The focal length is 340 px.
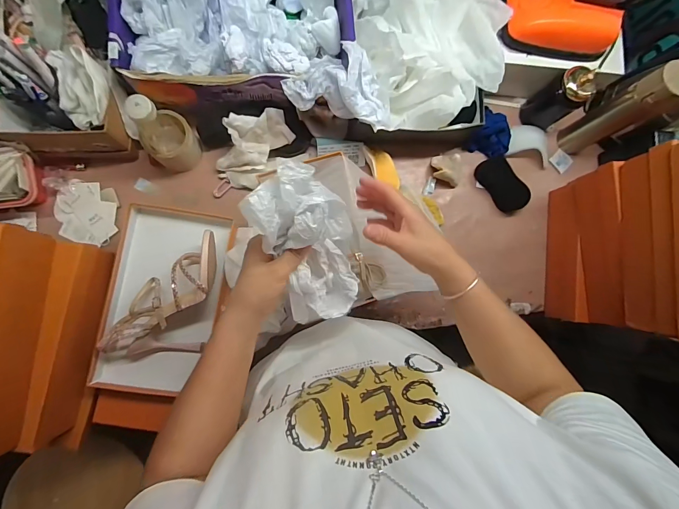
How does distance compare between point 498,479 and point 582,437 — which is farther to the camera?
point 582,437

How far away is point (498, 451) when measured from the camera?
0.774 ft

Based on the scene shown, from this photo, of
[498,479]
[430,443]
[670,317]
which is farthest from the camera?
[670,317]

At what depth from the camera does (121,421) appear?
56.1 centimetres

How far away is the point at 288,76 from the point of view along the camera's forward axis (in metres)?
0.579

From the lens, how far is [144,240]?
0.591m

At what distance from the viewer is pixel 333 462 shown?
253 millimetres

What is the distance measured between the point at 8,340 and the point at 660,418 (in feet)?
3.945

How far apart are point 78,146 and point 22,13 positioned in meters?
0.255

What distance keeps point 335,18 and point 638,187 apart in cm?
59.1

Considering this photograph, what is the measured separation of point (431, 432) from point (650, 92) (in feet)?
2.261

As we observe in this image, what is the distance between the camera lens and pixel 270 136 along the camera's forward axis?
2.180 feet

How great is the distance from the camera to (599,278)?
61.5 centimetres

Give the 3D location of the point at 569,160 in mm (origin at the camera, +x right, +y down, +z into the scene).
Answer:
(520, -212, 766)

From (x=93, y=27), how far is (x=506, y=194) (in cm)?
87.1

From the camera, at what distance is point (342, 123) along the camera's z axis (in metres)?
0.707

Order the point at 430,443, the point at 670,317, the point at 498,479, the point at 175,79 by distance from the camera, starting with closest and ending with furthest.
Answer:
the point at 498,479 < the point at 430,443 < the point at 670,317 < the point at 175,79

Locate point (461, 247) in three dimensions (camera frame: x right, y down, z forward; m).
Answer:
(0.269, -0.016, 0.744)

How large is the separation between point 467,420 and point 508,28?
0.732 m

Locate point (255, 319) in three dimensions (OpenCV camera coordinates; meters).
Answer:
(-0.096, 0.075, 0.388)

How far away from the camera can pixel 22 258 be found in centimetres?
42.7

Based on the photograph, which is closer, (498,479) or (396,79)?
(498,479)

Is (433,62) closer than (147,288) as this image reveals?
No
